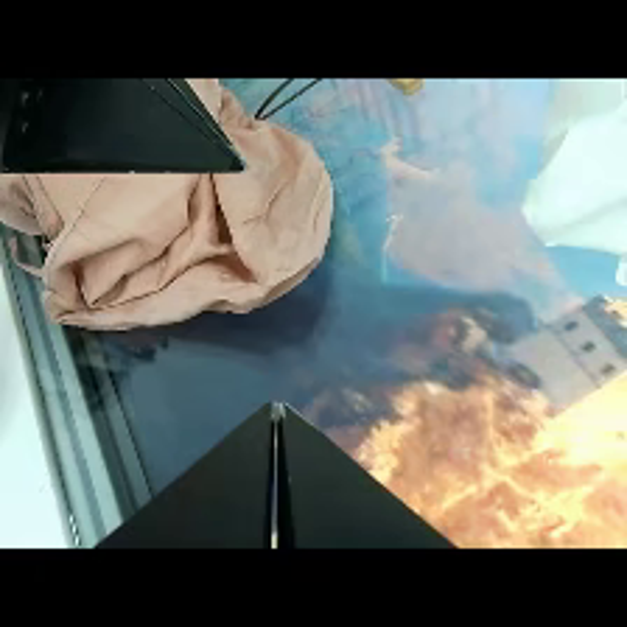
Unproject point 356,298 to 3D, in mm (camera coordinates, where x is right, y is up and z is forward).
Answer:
(70, 41, 528)

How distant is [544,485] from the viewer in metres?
0.398

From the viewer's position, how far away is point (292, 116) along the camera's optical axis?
702 millimetres

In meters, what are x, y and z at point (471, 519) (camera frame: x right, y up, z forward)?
(0.125, -0.107, 0.401)

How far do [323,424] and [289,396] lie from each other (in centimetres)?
3.9

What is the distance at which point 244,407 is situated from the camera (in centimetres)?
50.7

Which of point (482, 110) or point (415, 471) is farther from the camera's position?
point (482, 110)

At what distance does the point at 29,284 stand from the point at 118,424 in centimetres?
24.5

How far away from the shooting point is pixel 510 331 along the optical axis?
46.4 centimetres

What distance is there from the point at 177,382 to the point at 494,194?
1.023 feet

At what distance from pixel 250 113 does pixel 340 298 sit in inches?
12.29

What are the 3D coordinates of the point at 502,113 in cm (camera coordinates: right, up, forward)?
(21.2, 21.5, 59.1)

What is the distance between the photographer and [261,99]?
74.2 centimetres

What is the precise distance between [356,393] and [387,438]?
45 millimetres

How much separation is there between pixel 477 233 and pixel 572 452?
199 mm

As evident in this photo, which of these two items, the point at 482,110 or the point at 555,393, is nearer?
the point at 555,393

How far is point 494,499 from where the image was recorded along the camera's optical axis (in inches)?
15.88

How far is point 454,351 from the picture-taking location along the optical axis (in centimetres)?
47.0

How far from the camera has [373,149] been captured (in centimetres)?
62.4

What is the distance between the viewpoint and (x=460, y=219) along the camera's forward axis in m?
0.537
